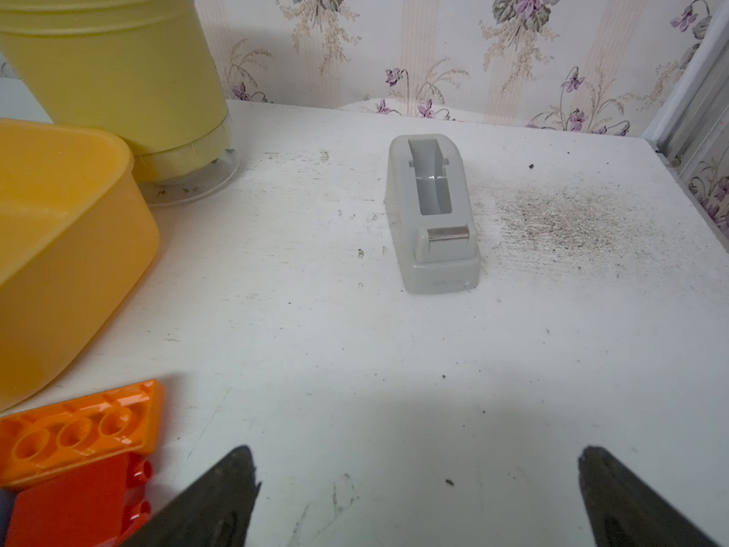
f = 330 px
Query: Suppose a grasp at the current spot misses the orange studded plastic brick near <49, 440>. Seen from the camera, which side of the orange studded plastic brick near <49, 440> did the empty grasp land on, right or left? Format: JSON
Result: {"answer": "right"}
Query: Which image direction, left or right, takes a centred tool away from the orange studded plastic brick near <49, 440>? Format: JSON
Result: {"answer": "right"}
